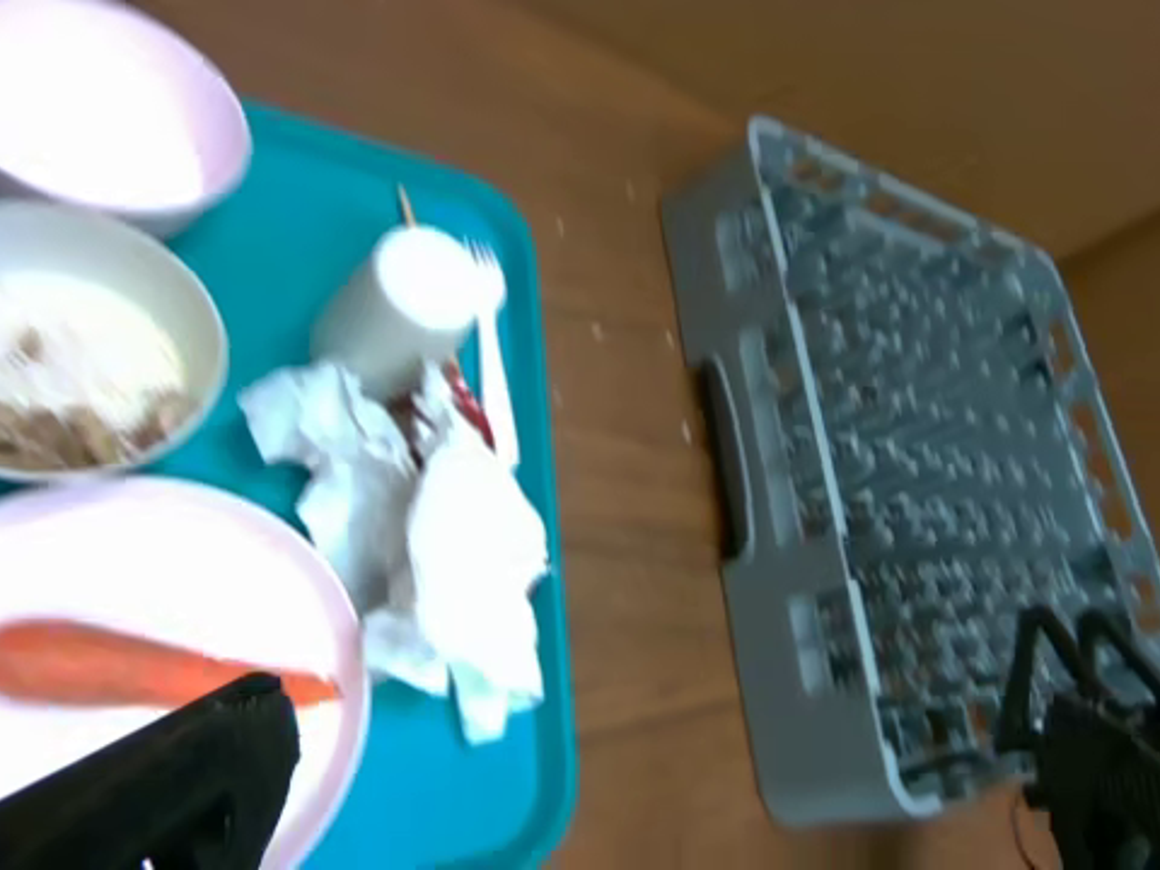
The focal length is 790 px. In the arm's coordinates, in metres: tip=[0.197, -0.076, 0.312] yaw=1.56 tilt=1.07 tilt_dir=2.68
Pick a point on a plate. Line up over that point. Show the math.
Plate: at (148, 557)
Where the gripper would land: (182, 778)
Gap right in the image ≈ -0.036 m
Gap up in the image ≈ 0.085 m
Image right, in the arm's axes = (cos(yaw), sin(yaw)) = (cos(1.56), sin(1.56)) = (0.011, 1.000)
Image up, in the arm's axes = (-sin(yaw), cos(yaw)) = (-1.000, 0.011)
Move = gap right · image right + gap up · image up = -0.036 · (0.011, 1.000) + 0.085 · (-1.000, 0.011) = (-0.085, -0.035) m
New position = tip + move = (0.197, -0.076) + (-0.085, -0.035) = (0.112, -0.111) m
Length of the move = √((-0.085)² + (-0.035)²) = 0.092 m
Already lined up (within 0.02 m)? 0.092 ≥ 0.02, so no
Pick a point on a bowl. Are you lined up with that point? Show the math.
Bowl: at (83, 107)
Where the gripper would land: (182, 778)
Gap right in the image ≈ -0.120 m
Gap up in the image ≈ 0.297 m
Image right, in the arm's axes = (cos(yaw), sin(yaw)) = (cos(1.56), sin(1.56)) = (0.011, 1.000)
Image up, in the arm's axes = (-sin(yaw), cos(yaw)) = (-1.000, 0.011)
Move = gap right · image right + gap up · image up = -0.120 · (0.011, 1.000) + 0.297 · (-1.000, 0.011) = (-0.298, -0.117) m
New position = tip + move = (0.197, -0.076) + (-0.298, -0.117) = (-0.101, -0.193) m
Length of the move = √((-0.298)² + (-0.117)²) = 0.320 m
Lined up (within 0.02 m)? 0.320 ≥ 0.02, so no
